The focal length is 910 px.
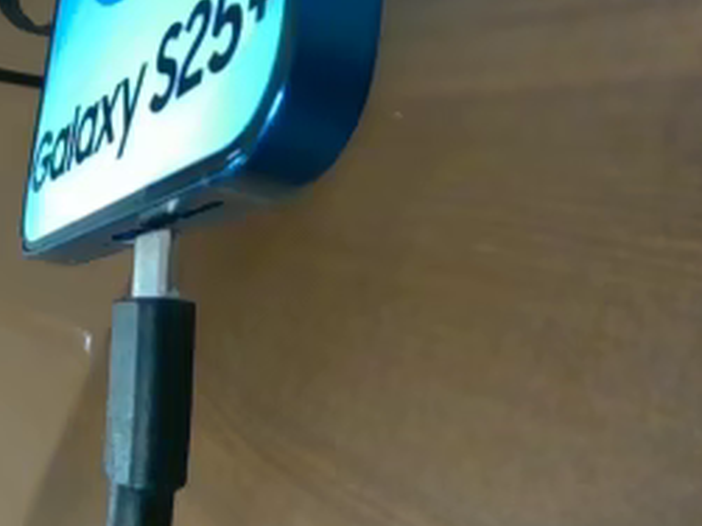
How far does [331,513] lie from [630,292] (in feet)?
0.685

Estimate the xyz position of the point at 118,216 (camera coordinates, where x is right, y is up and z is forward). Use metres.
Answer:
(-0.022, 0.004, 0.085)

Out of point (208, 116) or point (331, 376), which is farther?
point (331, 376)

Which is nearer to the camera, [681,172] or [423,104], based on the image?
[681,172]

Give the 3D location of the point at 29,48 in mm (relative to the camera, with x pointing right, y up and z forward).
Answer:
(-317, 214, 859)

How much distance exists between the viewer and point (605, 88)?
499 millimetres

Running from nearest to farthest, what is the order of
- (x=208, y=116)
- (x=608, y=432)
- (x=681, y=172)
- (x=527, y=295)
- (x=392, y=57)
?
(x=208, y=116) < (x=608, y=432) < (x=681, y=172) < (x=527, y=295) < (x=392, y=57)

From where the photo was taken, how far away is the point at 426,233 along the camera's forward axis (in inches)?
22.38

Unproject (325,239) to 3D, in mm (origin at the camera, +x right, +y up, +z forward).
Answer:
(-21, 17, 658)

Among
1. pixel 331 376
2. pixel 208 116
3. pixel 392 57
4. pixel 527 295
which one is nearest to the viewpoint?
pixel 208 116

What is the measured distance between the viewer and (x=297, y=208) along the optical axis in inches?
28.07

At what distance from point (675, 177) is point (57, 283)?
0.648 meters

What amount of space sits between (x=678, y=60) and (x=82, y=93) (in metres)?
0.417

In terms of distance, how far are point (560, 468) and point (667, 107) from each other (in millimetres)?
175

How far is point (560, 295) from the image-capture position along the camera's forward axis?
18.27 inches

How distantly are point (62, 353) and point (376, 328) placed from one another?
0.475 metres

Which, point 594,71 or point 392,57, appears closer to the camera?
point 594,71

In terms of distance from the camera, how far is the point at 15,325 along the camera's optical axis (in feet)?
2.924

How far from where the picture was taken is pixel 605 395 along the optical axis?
0.420 meters

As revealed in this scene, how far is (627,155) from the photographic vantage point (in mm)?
468

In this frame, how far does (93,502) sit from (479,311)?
18.02 inches

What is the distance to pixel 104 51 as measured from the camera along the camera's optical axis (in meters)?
0.097

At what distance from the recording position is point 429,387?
1.673 feet
